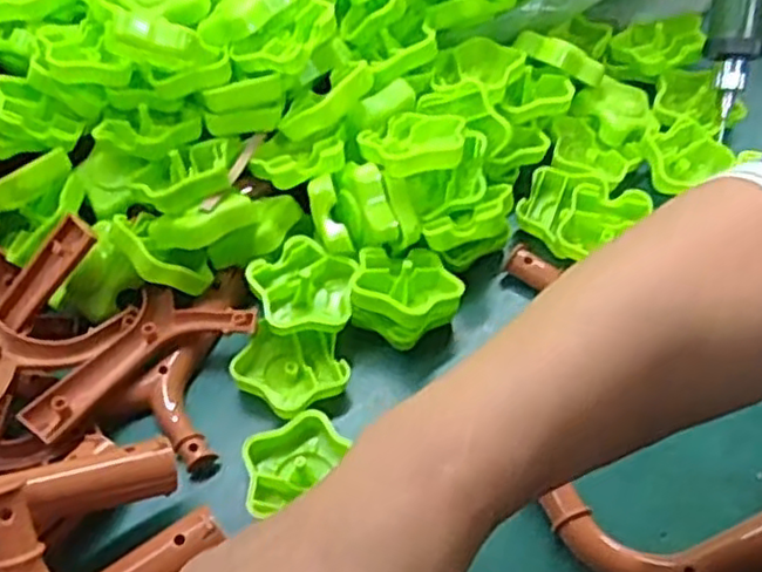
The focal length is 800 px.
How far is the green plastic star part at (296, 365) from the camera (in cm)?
49.1
